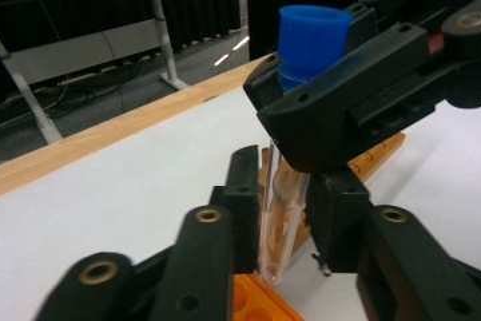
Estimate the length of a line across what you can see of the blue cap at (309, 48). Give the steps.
True span: about 1.6 cm
Edges: (278, 48), (344, 48)
Span in the image = 344 - 278 = 66 px
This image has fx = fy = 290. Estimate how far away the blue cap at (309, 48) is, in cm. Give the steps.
Distance = focal length * true span / span in the image = 290 * 1.6 / 66 = 7.0 cm
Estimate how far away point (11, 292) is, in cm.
23.7
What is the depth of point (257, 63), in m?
0.616
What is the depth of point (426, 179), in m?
0.324
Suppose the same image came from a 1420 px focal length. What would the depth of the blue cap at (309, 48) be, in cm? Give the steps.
Distance = focal length * true span / span in the image = 1420 * 1.6 / 66 = 34.4 cm
